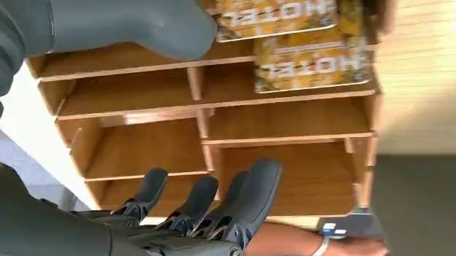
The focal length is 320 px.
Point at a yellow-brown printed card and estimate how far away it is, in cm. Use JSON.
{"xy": [263, 12], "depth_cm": 14.7}
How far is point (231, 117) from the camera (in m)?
0.210
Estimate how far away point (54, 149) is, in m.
0.435
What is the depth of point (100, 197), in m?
0.264
